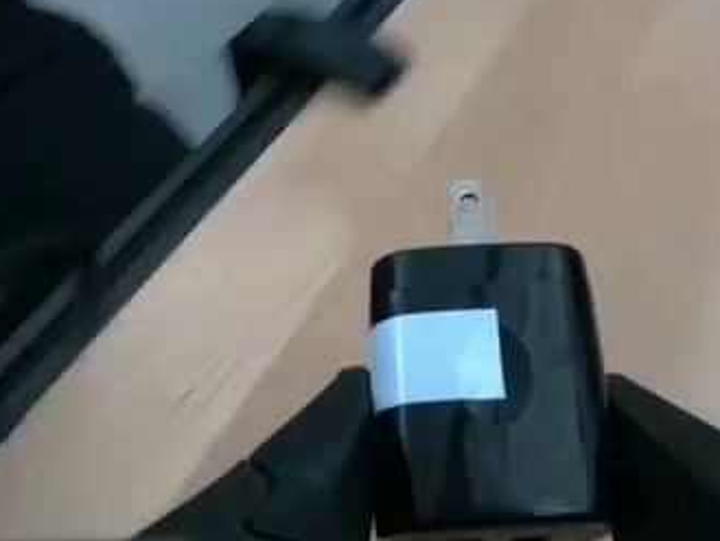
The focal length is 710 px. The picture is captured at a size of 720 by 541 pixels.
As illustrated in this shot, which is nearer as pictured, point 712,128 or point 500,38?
point 712,128

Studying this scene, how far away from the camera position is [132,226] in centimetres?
20.9

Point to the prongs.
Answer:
(467, 206)

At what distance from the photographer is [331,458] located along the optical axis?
74 millimetres

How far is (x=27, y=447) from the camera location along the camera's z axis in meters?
0.169

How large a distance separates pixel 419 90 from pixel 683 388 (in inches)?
5.14

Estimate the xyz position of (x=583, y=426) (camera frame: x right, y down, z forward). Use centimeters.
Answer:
(2.7, 1.9, 8.3)

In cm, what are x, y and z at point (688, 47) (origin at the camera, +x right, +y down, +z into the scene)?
(12.2, -8.3, 25.4)

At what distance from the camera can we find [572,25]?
263 mm

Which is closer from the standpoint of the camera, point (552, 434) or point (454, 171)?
point (552, 434)

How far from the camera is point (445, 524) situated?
0.079m

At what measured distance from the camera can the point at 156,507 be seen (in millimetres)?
159

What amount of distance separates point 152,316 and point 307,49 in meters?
0.109

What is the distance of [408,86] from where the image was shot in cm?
24.3

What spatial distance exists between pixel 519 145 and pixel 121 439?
0.145 metres

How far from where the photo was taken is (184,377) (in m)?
0.178

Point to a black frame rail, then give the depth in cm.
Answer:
[303,47], 24.4 cm

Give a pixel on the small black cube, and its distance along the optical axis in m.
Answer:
(482,397), 0.085 m

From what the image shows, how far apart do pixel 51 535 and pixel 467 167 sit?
0.148 metres

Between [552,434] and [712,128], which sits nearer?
[552,434]
